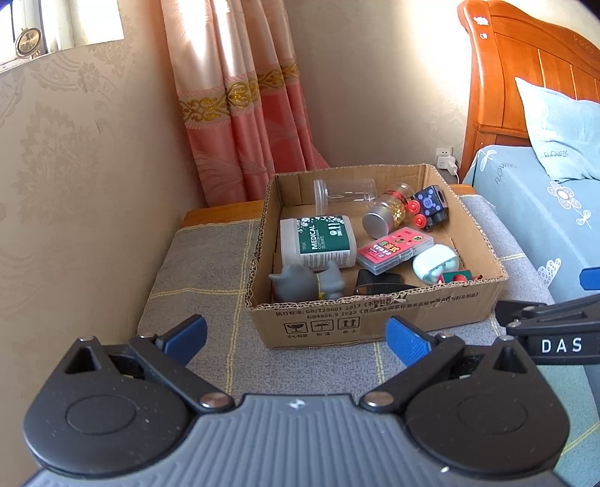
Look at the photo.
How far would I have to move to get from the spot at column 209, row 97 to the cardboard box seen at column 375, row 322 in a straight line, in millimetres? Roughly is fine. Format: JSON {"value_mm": 450}
